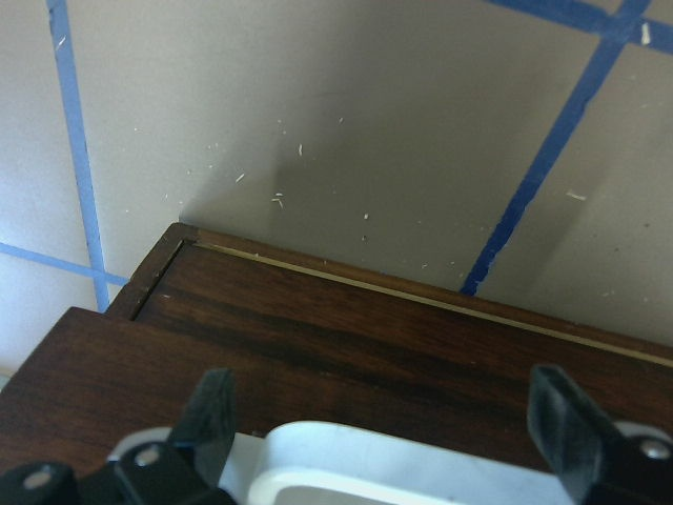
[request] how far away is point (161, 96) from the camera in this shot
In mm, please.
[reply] 248 millimeters
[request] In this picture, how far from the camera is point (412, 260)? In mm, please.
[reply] 289 millimeters
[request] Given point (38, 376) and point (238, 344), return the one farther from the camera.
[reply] point (238, 344)
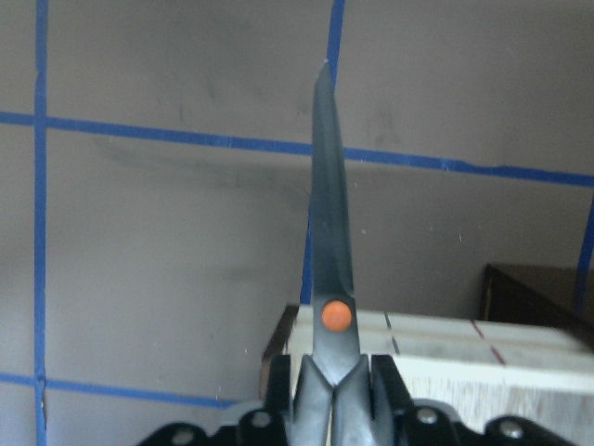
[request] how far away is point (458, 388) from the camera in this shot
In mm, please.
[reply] 265 millimeters
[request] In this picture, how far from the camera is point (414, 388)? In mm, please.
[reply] 268 millimeters
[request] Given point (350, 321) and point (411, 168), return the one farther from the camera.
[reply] point (411, 168)
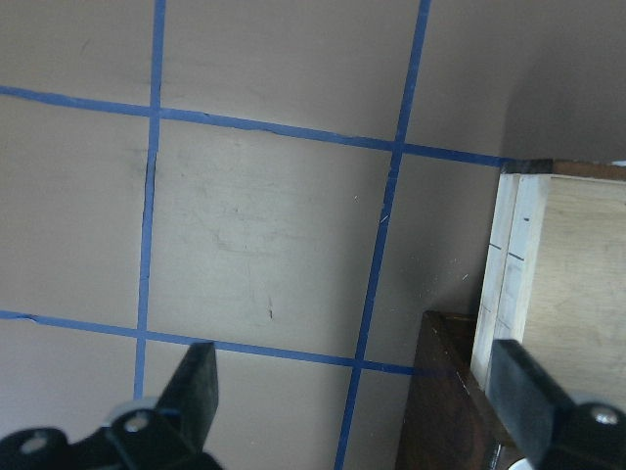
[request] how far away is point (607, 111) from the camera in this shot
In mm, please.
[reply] 439 millimeters
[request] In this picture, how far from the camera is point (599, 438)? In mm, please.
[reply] 91 millimeters
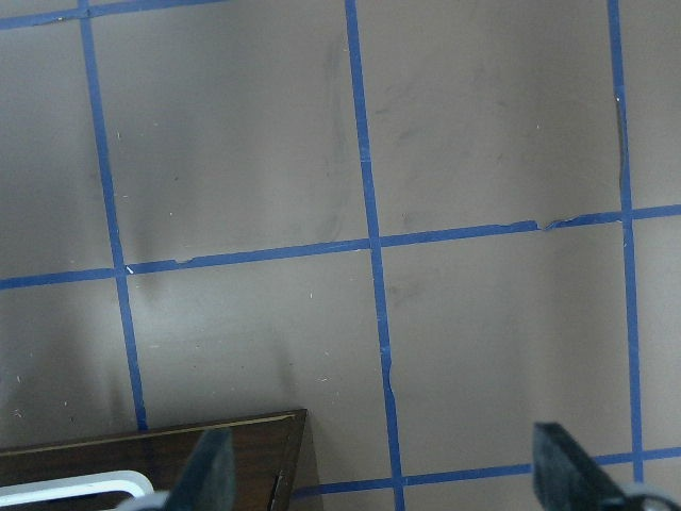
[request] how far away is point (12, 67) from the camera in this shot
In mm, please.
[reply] 451 millimeters
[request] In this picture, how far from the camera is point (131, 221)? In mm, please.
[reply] 465 millimeters
